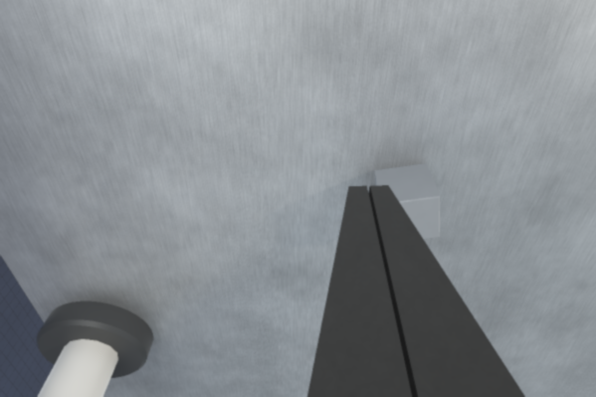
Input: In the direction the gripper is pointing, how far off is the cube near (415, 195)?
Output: 4.1in
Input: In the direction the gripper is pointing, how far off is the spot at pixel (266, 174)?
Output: 5.2in
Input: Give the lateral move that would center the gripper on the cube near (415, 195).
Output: right by 1.8in
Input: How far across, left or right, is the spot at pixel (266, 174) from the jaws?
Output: left by 1.7in
